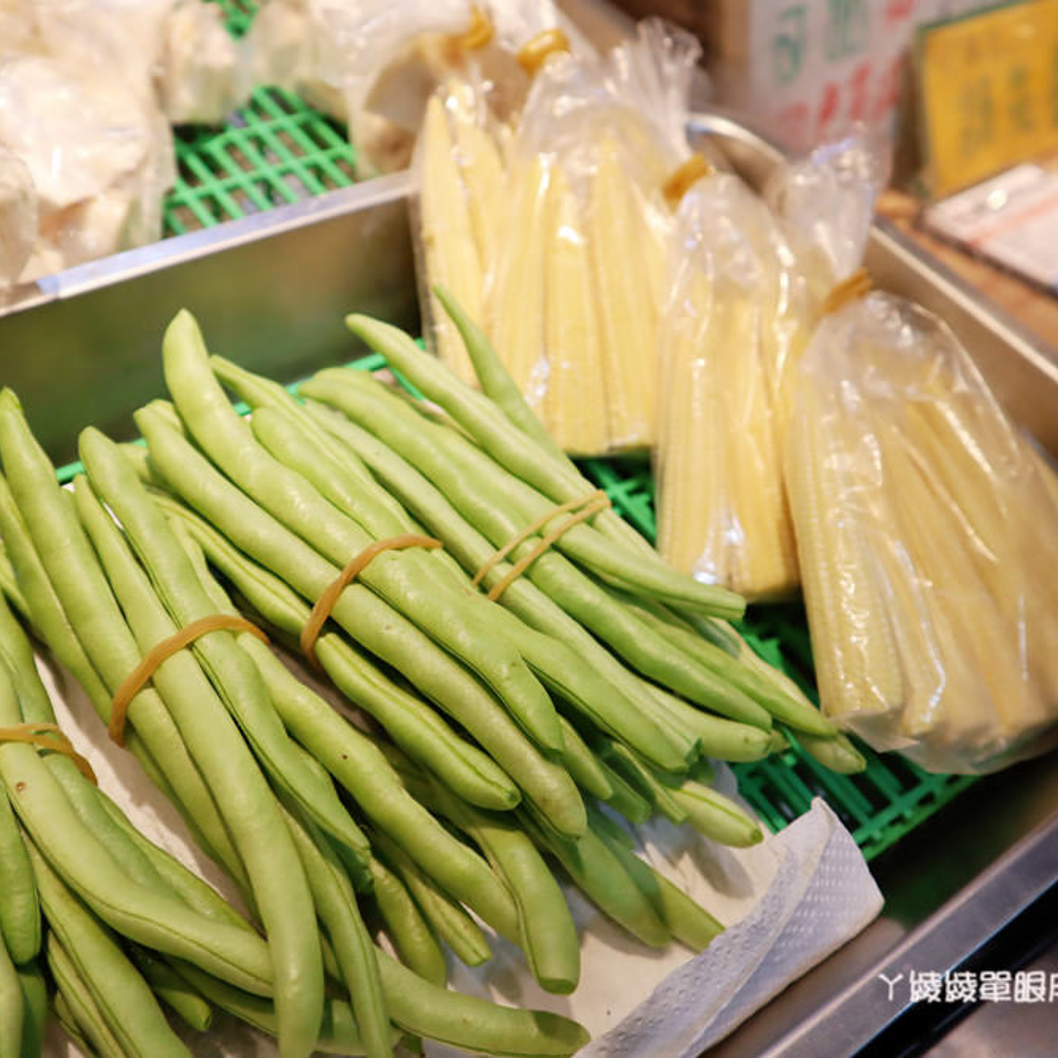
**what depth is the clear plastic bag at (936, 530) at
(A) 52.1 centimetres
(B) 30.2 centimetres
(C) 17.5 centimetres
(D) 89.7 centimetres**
(B) 30.2 centimetres

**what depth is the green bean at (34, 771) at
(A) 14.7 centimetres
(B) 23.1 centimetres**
(B) 23.1 centimetres

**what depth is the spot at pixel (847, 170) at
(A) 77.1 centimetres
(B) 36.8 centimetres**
(B) 36.8 centimetres

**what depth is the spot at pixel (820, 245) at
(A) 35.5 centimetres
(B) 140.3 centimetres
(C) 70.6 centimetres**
(A) 35.5 centimetres

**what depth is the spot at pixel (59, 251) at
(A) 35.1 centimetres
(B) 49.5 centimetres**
(A) 35.1 centimetres

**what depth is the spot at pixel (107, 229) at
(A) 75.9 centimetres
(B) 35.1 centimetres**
(B) 35.1 centimetres

